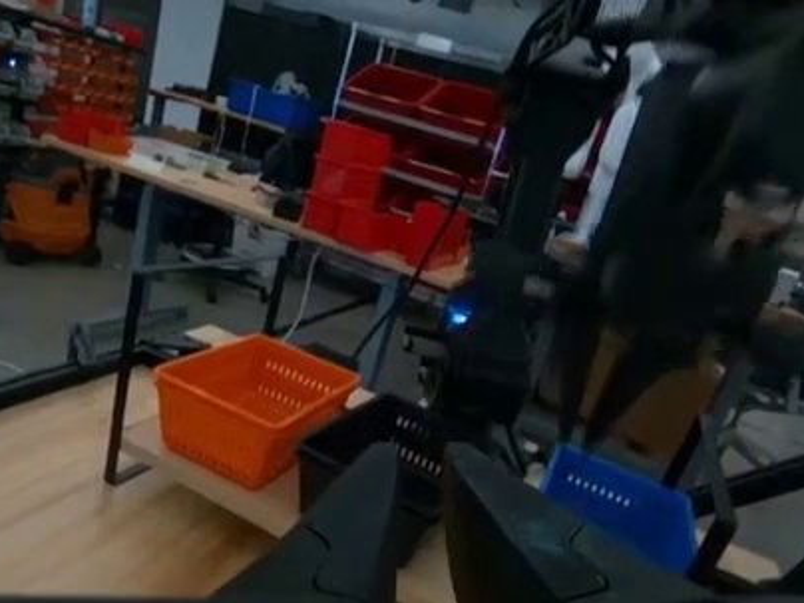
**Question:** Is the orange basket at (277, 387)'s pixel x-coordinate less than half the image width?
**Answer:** yes

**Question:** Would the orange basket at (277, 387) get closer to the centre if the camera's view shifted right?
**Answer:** no

